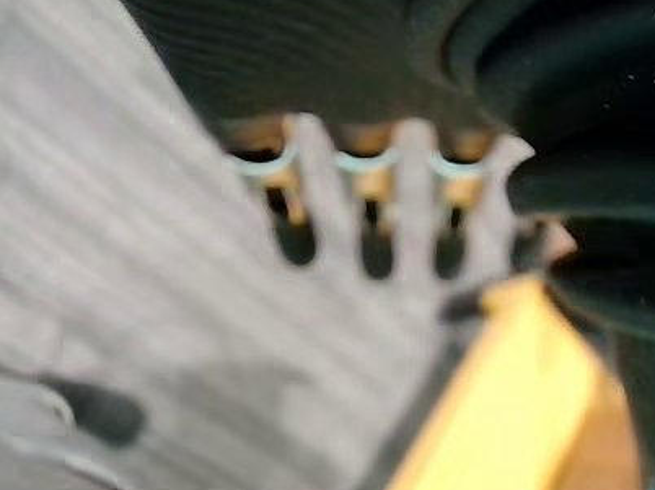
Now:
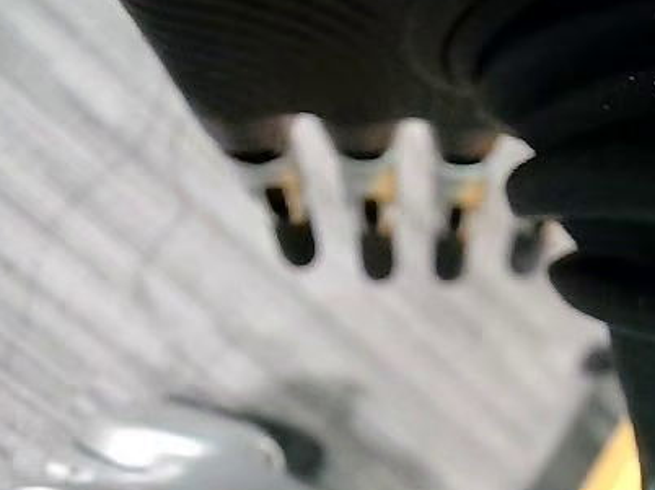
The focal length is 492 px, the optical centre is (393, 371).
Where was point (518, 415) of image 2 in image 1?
[375, 367]
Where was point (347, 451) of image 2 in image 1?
[175, 411]
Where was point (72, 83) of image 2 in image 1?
out of view
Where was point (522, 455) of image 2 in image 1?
[379, 406]
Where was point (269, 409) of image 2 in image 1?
[80, 367]
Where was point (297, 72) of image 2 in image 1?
on the gripper
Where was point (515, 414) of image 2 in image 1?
[372, 366]
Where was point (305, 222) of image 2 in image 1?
on the gripper
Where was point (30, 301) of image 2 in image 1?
out of view
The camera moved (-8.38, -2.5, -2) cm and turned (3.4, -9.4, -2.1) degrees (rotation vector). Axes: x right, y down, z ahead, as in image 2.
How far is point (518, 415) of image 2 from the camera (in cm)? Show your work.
Match in image 1: (375, 367)
Lens distortion: small
Corrected for the turn = (375, 367) rotated by (-3.4, 9.4, 2.1) degrees = (456, 397)
Parallax in x = 456 - 518 = -62 px
Pixels from centre = 456 - 393 = 63 px
Depth = (focal length · move right - pixels from centre · move ahead) / parallax = (492 · (-8.38) - 63 · (-2)) / (-62) = (-4122.96 - (-126)) / (-62) = -3996.96 / (-62) = 64.5 cm
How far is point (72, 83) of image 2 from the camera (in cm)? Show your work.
Match in image 1: out of view, so can't triangulate
Estimated depth ≈ 50.2 cm
